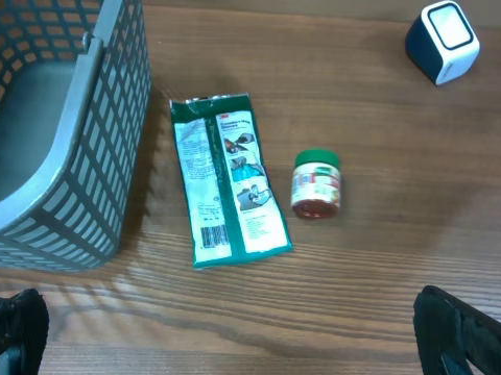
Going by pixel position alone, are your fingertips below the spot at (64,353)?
no
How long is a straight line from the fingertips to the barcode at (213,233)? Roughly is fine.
38 cm
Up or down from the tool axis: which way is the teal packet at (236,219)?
down
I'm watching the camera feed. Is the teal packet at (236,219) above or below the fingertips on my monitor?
above
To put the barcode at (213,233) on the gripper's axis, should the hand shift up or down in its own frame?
down
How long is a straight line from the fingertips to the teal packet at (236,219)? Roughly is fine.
39 cm
